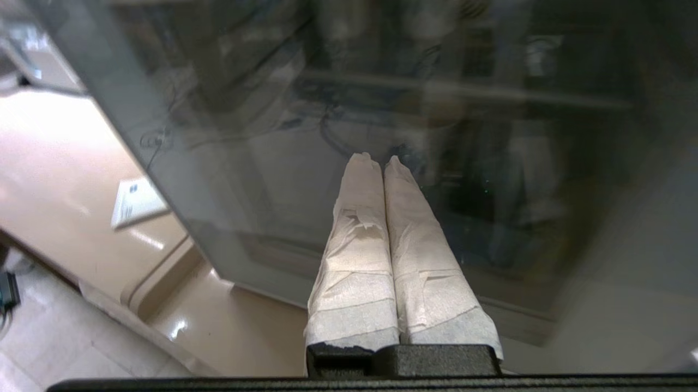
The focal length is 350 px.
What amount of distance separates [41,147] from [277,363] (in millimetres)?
670

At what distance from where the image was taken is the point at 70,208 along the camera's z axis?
0.540m

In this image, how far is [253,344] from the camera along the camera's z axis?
0.368 meters

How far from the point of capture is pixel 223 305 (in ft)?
1.322

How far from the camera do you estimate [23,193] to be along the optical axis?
580 millimetres

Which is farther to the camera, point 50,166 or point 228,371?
point 50,166

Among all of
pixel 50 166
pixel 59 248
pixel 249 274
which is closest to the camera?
pixel 249 274

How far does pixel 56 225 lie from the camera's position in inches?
20.39

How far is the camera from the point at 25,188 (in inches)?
23.20

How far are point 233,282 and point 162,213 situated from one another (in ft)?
0.695

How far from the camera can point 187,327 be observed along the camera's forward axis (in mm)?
390

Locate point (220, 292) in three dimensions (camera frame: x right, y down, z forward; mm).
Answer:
(-153, 109, 415)

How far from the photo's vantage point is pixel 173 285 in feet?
1.382

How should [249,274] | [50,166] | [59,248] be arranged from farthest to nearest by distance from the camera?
[50,166], [59,248], [249,274]

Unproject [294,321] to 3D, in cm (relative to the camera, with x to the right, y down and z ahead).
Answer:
(-6.0, 13.1, 38.0)

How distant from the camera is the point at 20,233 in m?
0.515

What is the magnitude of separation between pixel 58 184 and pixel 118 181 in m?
0.109

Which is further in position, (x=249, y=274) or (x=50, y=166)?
(x=50, y=166)

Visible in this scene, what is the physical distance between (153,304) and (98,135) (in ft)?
1.506

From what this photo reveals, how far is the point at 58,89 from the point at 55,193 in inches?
16.32

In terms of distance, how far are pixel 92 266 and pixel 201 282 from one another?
0.517 ft

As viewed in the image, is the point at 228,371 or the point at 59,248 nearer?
the point at 228,371

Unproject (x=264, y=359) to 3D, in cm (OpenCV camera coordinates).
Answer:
(-8.7, 16.1, 35.7)
